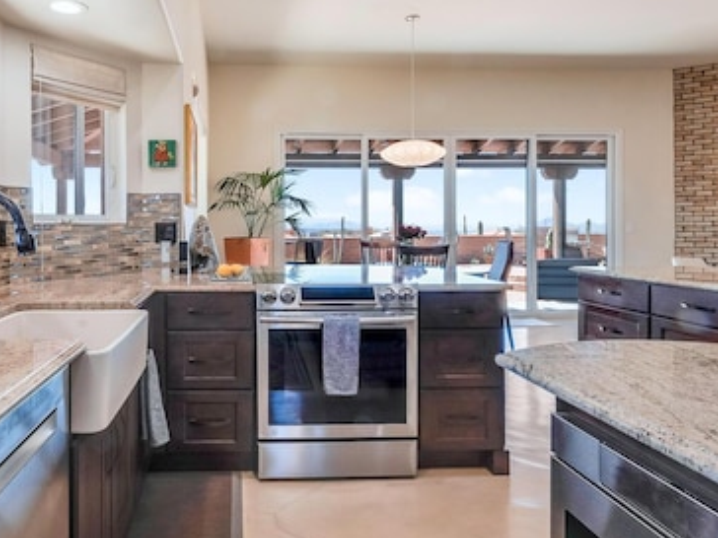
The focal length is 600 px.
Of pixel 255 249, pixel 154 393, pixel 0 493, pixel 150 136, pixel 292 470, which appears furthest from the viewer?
pixel 255 249

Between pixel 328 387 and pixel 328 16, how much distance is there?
388 cm

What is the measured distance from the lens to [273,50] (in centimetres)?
622

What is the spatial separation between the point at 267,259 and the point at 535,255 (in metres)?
3.64

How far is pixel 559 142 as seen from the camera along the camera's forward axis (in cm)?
755

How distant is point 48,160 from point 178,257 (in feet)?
2.87

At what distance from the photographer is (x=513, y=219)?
7.60 meters

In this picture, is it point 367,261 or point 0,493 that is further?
point 367,261

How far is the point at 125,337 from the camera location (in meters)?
1.58

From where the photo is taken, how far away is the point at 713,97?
750 centimetres

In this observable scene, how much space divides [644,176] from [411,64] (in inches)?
120

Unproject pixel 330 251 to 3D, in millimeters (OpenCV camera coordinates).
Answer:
(-375, -210, 7149)

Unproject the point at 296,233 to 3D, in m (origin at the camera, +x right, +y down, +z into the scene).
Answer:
(-0.75, -0.41, 6.96)

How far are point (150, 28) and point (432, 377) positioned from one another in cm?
211

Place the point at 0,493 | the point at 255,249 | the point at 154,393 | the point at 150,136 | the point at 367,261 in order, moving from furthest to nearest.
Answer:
the point at 367,261, the point at 255,249, the point at 150,136, the point at 154,393, the point at 0,493

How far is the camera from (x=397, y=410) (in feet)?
9.27

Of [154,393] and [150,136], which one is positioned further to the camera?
[150,136]

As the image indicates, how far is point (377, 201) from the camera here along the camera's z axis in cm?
723

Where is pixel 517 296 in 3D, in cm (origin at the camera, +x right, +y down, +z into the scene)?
(191, 35, 785)

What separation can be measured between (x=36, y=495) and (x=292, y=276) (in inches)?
82.1

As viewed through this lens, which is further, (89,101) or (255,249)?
(255,249)

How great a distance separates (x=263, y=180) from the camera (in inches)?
239

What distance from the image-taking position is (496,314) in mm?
2936
